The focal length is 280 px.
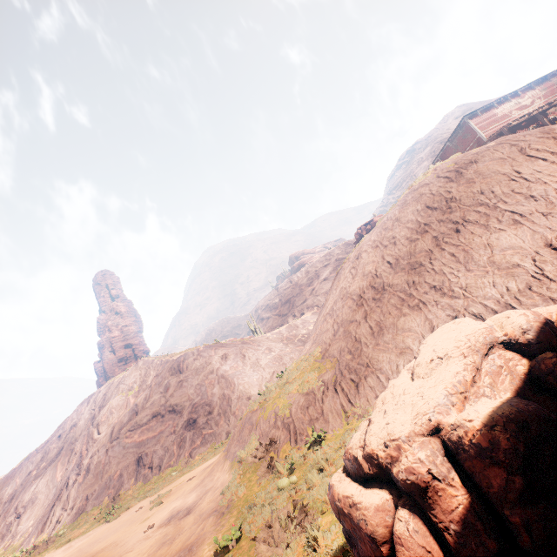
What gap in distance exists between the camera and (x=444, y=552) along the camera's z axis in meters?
2.81

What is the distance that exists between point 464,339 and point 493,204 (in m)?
9.36

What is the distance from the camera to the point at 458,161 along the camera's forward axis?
13289 millimetres

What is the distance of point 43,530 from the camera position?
22.1m

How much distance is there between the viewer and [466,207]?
11.5 meters

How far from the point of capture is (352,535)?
3654 millimetres

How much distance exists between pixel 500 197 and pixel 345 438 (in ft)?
34.2

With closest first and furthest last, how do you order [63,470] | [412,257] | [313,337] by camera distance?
[412,257] < [313,337] < [63,470]

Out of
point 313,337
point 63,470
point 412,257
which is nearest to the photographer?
point 412,257

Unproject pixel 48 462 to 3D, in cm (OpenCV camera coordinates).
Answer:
(-3032, 2425, 3669)

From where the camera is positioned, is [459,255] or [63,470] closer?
[459,255]

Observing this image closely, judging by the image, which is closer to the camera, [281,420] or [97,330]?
[281,420]

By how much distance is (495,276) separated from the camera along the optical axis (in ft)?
30.5

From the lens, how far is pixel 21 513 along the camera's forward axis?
30516mm

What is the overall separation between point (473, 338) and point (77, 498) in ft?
106

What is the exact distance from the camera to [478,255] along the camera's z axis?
33.3ft

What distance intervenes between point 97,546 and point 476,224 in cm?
2114

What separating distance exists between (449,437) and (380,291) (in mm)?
10803

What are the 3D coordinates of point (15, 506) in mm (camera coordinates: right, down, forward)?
(-30339, 26327, 32094)

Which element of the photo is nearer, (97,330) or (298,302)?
(298,302)

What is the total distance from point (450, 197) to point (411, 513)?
12873 mm

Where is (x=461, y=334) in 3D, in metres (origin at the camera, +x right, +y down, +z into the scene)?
(2.79, 0.86, 4.24)

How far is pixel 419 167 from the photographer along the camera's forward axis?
6469 cm
